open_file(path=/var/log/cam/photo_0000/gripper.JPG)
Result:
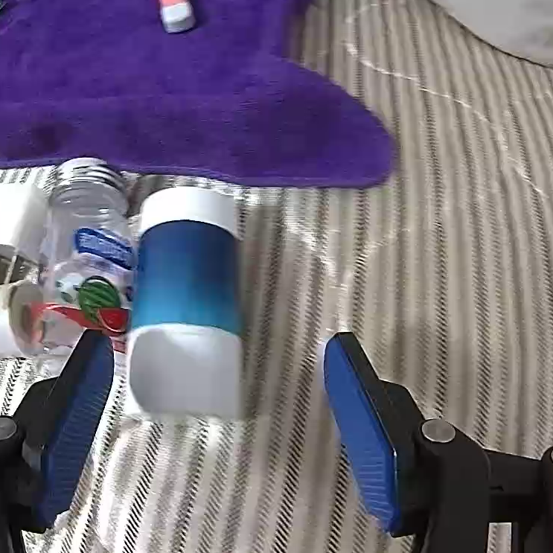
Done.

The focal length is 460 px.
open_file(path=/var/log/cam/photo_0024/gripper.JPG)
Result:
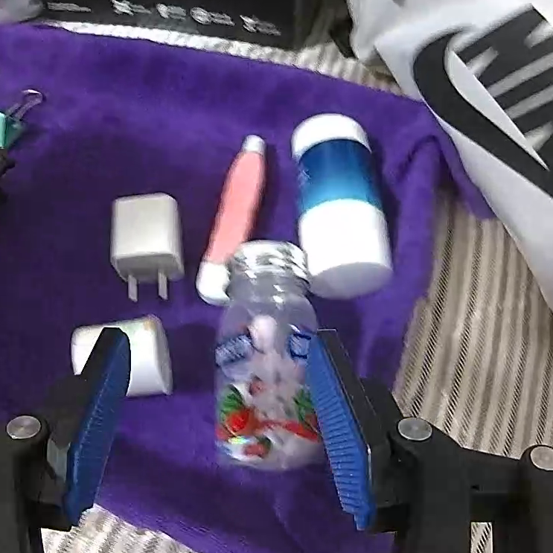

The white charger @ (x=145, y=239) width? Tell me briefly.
About 0.029 meters across.
